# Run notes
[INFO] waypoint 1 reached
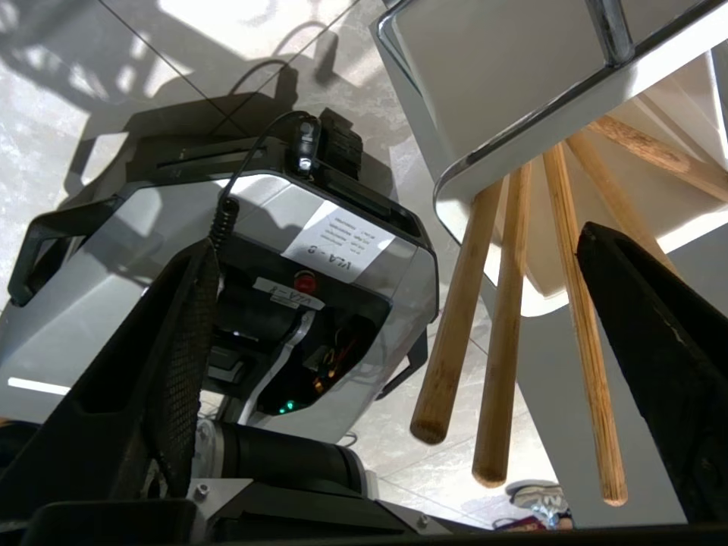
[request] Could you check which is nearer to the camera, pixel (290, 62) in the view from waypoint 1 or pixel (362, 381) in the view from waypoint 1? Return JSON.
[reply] {"estimate": "pixel (290, 62) in the view from waypoint 1"}
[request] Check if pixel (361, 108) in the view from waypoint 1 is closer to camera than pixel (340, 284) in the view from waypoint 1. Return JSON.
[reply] {"estimate": false}
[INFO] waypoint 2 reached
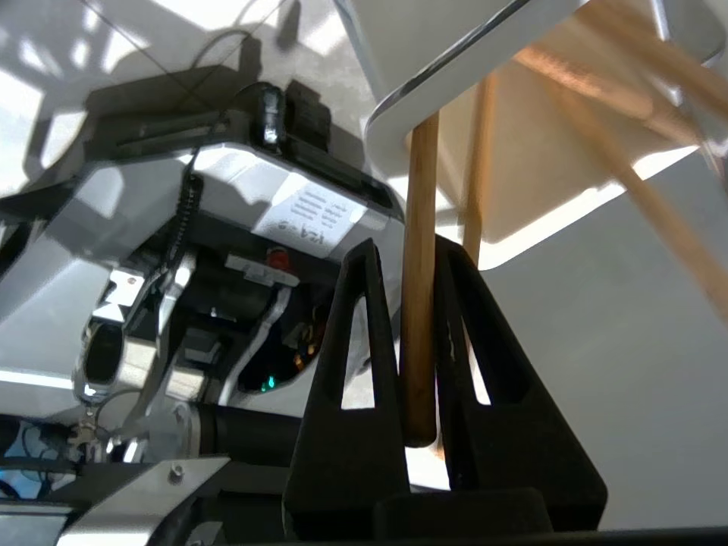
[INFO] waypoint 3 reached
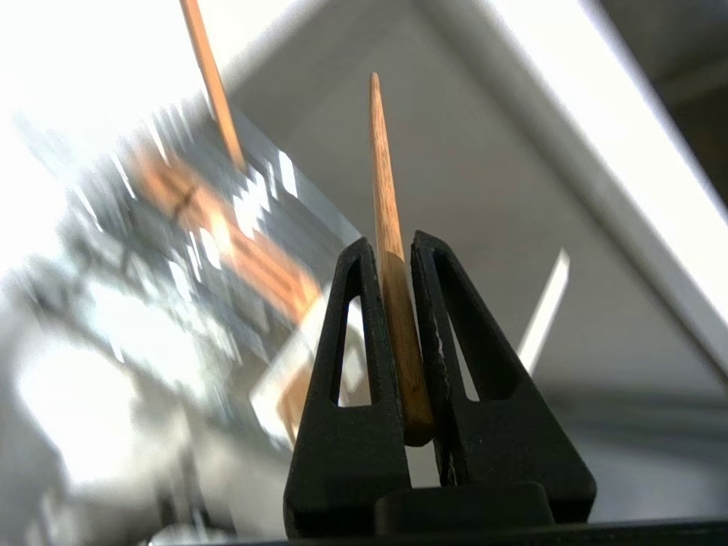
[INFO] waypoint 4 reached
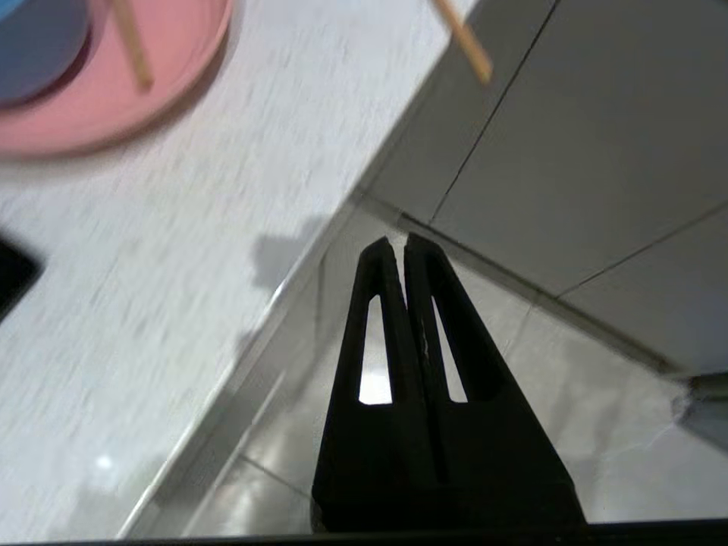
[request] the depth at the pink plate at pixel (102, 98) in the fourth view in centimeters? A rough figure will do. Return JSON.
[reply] {"estimate_cm": 23}
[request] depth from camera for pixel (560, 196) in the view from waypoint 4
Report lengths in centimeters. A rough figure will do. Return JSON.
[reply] {"estimate_cm": 80}
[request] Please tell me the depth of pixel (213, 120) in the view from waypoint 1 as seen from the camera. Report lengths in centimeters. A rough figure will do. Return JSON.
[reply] {"estimate_cm": 75}
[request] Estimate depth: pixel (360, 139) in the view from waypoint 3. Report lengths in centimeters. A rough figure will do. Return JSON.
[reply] {"estimate_cm": 59}
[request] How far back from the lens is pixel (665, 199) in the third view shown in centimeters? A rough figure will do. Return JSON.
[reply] {"estimate_cm": 47}
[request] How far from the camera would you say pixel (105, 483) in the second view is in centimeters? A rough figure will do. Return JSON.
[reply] {"estimate_cm": 33}
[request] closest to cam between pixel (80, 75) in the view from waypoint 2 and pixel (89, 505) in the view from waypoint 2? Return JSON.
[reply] {"estimate": "pixel (89, 505) in the view from waypoint 2"}
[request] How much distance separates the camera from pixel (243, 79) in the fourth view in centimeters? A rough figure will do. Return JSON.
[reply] {"estimate_cm": 24}
